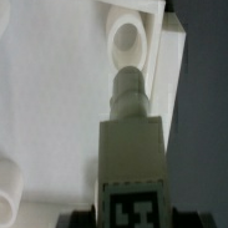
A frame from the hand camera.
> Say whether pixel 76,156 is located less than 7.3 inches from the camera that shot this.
No
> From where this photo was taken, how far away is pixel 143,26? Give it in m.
0.175
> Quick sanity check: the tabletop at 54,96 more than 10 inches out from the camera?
No
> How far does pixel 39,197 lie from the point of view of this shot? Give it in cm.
24.9
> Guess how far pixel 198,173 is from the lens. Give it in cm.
25.6
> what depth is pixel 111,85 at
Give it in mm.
206
